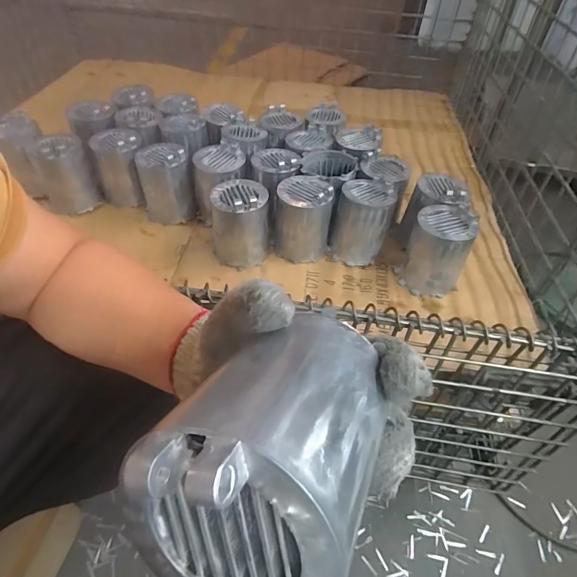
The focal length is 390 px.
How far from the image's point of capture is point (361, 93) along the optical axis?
46.35 inches

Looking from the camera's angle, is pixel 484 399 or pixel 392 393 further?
pixel 484 399

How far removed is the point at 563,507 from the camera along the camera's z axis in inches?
29.63

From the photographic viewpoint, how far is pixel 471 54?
102.6cm

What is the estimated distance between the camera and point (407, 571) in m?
0.688

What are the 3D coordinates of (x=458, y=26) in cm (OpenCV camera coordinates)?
(45.7, -70.3, 104.6)

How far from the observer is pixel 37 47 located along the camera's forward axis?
108.5 centimetres

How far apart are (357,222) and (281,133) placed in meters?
0.268

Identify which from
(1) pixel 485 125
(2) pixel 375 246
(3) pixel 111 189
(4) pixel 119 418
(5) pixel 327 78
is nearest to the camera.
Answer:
(4) pixel 119 418

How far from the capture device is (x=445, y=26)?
3.481ft

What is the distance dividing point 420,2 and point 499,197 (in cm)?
64.1

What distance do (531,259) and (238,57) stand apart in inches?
53.54

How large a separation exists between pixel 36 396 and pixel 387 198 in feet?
1.660

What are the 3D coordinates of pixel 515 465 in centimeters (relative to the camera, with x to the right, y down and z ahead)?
(35.6, 27.8, 61.2)

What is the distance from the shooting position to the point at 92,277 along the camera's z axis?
347mm

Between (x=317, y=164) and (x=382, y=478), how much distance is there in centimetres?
58.3

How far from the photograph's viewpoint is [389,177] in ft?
2.124

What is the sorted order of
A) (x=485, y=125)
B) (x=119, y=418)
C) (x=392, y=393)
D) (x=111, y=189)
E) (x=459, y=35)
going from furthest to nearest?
1. (x=459, y=35)
2. (x=485, y=125)
3. (x=111, y=189)
4. (x=119, y=418)
5. (x=392, y=393)

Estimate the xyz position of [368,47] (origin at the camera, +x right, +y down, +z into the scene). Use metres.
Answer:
(0.232, -0.702, 1.137)

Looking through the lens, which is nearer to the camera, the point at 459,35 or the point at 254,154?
the point at 254,154

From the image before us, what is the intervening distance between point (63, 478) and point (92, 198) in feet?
1.696

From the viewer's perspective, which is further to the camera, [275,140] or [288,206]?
[275,140]

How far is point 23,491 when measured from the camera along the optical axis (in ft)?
1.122
